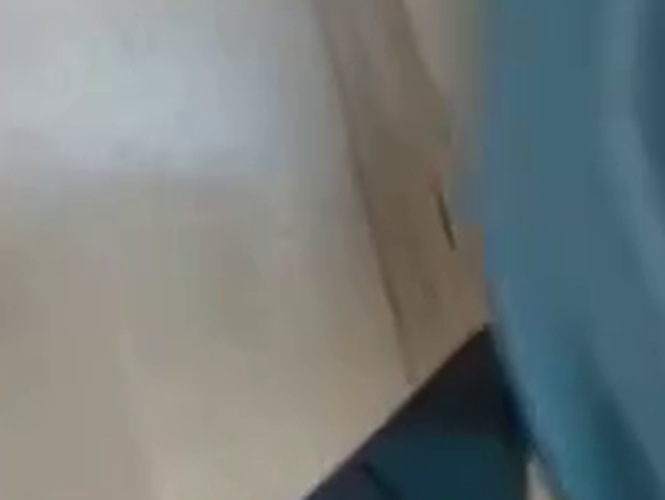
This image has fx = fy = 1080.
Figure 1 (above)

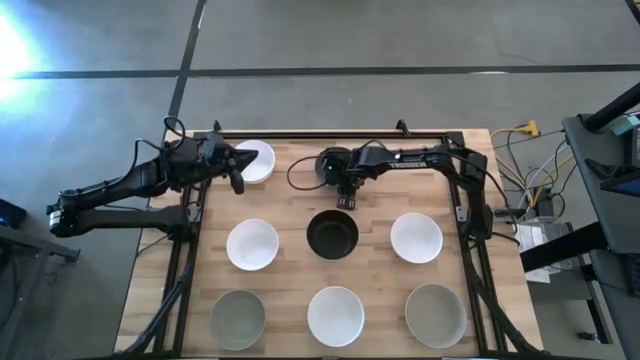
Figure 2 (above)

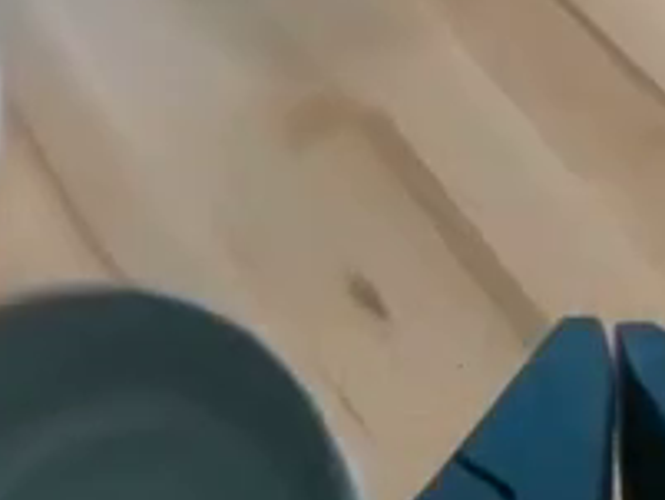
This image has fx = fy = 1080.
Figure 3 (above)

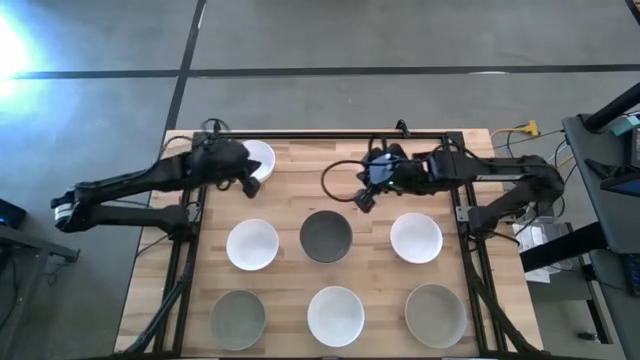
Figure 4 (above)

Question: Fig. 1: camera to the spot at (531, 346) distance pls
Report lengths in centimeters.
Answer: 9.2 centimeters.

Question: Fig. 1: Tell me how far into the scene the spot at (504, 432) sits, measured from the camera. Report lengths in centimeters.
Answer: 8.0 centimeters.

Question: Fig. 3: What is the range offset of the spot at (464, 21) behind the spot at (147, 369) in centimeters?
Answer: 10.5 centimeters.

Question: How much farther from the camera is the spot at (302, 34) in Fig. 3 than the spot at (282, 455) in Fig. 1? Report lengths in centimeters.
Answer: 31.5 centimeters.

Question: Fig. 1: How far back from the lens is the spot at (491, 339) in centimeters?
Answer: 9.8 centimeters.

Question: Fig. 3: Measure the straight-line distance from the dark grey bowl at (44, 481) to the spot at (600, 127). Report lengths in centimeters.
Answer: 23.6 centimeters.

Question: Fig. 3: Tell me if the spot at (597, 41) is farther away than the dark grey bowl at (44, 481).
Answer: Yes.

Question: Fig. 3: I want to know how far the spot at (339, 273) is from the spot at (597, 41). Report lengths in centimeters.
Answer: 14.4 centimeters.

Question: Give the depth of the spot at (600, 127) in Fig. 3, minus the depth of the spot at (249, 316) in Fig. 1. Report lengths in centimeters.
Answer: 27.6 centimeters.

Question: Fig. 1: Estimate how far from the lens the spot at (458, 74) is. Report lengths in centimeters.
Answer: 13.8 centimeters.

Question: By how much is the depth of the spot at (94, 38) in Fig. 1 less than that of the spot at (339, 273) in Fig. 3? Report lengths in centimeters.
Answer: 27.4 centimeters.

